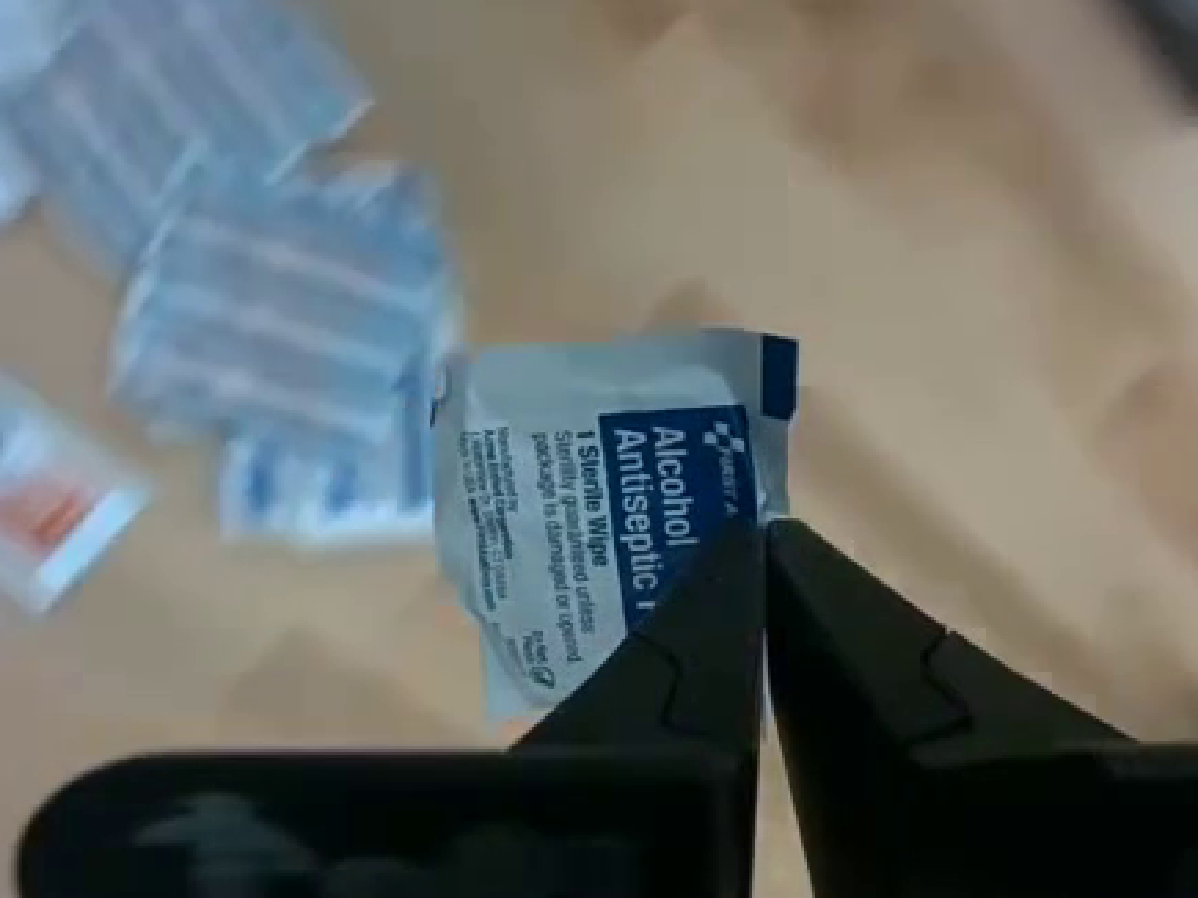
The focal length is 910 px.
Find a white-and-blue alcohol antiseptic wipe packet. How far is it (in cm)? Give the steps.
Location: (610, 442)
Endpoints: (439, 538), (785, 508)
Apparent size = √((785 - 439)² + (538 - 508)²) = 347 px
True size ≈ 4.6 cm
Distance from the camera = focal length · true size / apparent size = 910 · 4.6 / 347 = 12.1 cm
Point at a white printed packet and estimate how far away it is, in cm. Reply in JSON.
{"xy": [28, 499], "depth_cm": 20.5}
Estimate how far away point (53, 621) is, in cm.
21.3
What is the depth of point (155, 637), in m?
0.220
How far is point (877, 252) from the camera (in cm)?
24.6
